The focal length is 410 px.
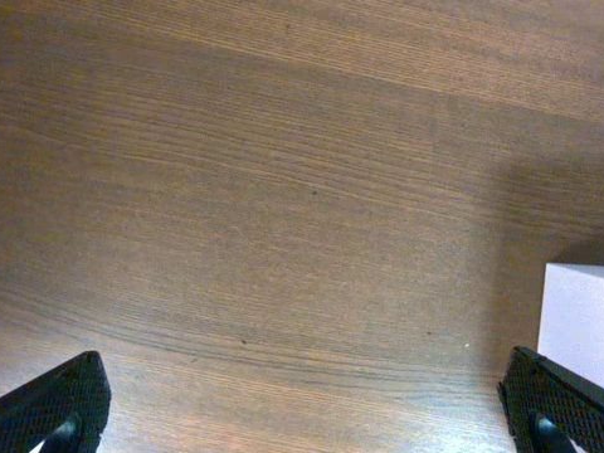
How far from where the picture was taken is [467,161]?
351 millimetres

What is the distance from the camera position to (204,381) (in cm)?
36.5

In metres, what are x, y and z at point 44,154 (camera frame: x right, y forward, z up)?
(-0.222, 0.354, 0.062)

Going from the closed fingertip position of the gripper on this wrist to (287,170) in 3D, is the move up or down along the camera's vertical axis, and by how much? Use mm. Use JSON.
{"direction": "up", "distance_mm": 82}

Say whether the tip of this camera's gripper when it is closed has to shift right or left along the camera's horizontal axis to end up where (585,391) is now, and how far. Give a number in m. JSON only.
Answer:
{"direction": "right", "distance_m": 0.048}

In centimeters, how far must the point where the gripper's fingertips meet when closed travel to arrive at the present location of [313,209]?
26.5

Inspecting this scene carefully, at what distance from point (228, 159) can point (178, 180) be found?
0.047 metres

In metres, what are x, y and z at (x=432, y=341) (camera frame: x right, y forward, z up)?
(0.116, 0.361, -0.103)

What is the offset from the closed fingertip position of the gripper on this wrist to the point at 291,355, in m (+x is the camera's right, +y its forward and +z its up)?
(-0.010, 0.268, -0.081)

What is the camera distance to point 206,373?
0.364 meters

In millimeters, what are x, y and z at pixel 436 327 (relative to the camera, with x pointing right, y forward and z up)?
(119, 360, -90)

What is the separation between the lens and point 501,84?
348 mm

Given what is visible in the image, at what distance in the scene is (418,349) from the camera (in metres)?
0.361

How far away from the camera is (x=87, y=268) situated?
360 millimetres

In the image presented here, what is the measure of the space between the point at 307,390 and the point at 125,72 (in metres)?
0.320

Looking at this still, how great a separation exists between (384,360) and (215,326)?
6.01 inches

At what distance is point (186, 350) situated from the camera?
363mm

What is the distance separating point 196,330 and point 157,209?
11.1 centimetres

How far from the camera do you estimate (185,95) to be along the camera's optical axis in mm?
351

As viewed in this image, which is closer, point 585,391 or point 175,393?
point 585,391

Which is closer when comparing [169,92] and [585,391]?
[585,391]

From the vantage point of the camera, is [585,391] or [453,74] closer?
[585,391]

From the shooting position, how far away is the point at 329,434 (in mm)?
367

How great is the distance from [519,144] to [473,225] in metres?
0.081

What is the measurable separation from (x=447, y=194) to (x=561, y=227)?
0.350 feet
